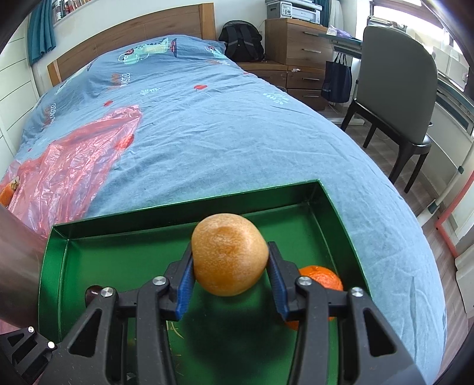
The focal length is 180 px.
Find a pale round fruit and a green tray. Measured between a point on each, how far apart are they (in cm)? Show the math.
Pale round fruit: at (229, 249), depth ≈ 9.0 cm
Green tray: at (236, 340), depth ≈ 10.4 cm
Gap in the image plane ≈ 7.8 cm
Depth gap = 10.4 − 9.0 = 1.4 cm
Straight-line distance = √(gap in the image plane² + depth gap²) = √(7.8² + 1.4²) = 7.9 cm
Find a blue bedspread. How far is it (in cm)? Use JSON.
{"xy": [216, 130], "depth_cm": 26.8}
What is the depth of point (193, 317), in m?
0.116
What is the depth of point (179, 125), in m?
0.293
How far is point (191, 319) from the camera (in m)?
0.115
